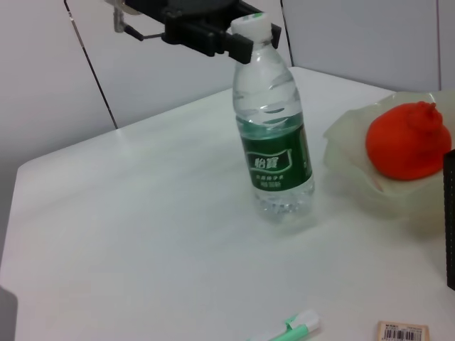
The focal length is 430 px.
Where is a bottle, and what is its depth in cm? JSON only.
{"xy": [267, 106], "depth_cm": 38.4}
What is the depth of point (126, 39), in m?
0.826
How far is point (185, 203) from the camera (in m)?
0.526
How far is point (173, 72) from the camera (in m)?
0.881
